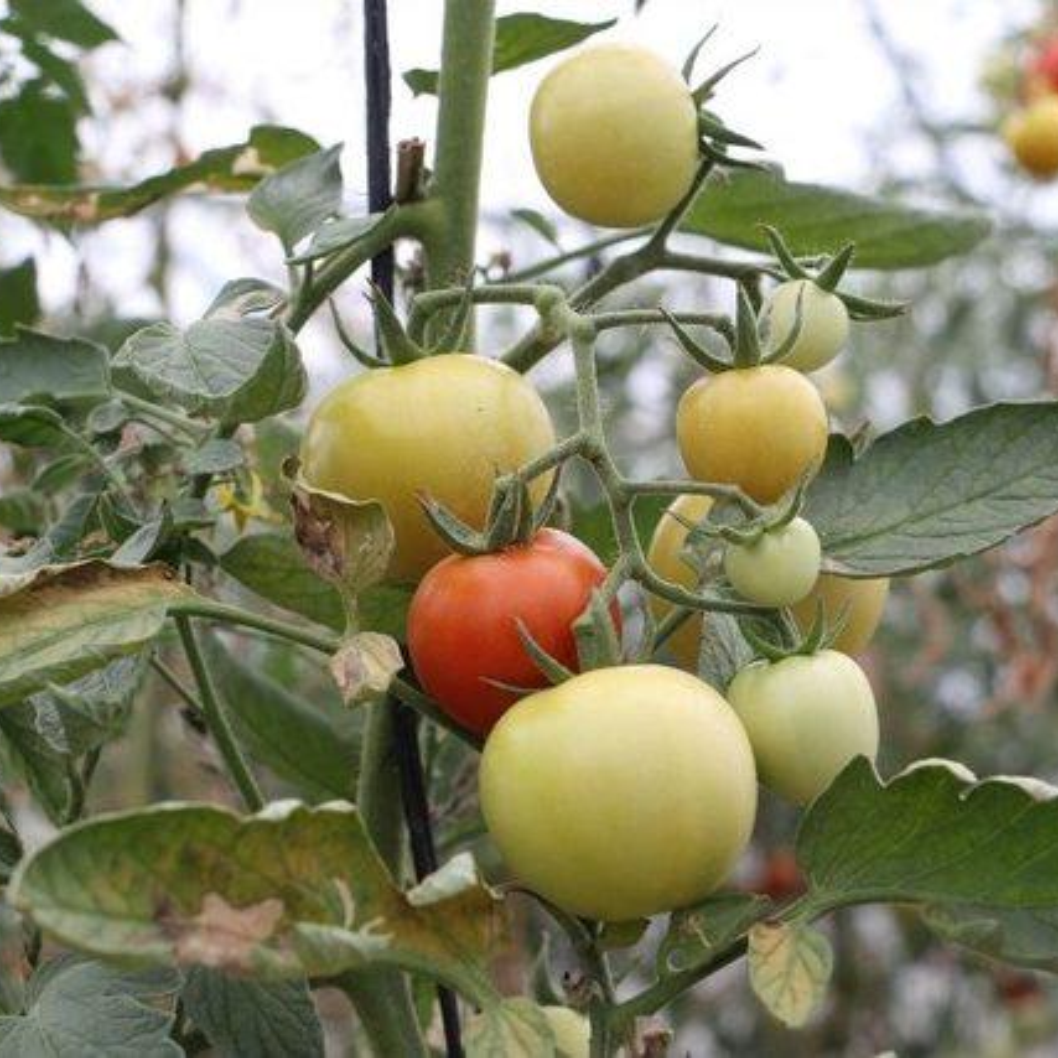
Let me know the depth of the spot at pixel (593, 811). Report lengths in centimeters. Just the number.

62.8

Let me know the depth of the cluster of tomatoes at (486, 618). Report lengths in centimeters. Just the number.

66.1

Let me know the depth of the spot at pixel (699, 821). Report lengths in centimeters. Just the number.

63.4

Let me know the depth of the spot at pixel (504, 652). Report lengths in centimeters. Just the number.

66.4

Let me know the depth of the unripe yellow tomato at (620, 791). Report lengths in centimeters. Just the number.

62.7

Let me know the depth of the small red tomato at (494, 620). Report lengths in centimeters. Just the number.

66.1

